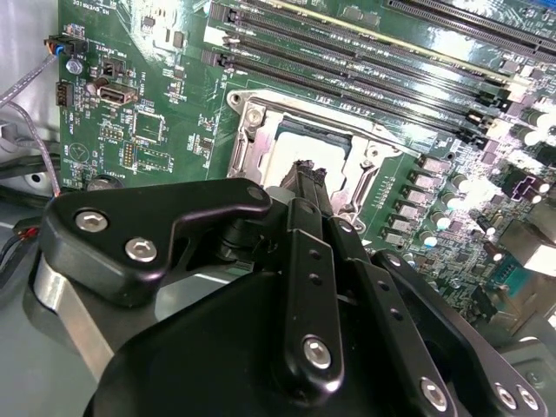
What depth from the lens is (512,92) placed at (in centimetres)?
16.6

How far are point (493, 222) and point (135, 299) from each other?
21.6 centimetres

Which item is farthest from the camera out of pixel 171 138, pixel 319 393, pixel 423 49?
pixel 171 138

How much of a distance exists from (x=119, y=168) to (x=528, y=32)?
0.228 metres

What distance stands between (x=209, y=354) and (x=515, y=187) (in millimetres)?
198

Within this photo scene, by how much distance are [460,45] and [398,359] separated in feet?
0.533

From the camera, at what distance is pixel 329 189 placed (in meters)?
0.203

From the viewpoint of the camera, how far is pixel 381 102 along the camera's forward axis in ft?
0.596

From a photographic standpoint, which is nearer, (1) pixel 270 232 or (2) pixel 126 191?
(2) pixel 126 191

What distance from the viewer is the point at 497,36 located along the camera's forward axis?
158mm

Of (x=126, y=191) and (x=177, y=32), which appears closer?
(x=126, y=191)

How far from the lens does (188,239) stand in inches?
3.72

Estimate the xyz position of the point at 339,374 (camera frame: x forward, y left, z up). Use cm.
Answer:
(6.2, -1.1, -3.0)

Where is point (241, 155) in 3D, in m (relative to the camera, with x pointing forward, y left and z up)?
(0.196, 0.021, 0.029)

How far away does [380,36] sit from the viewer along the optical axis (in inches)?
6.60

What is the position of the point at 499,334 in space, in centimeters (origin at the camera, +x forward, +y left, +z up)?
(22.6, -14.8, -8.6)

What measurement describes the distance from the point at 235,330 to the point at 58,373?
0.137m

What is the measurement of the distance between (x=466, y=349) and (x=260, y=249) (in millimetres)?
64

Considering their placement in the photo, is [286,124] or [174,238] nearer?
[174,238]

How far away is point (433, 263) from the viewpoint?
23.2cm

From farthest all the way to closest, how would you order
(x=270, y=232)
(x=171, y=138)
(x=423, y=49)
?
(x=171, y=138), (x=423, y=49), (x=270, y=232)

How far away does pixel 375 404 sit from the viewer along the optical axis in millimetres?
67

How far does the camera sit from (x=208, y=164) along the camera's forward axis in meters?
0.206
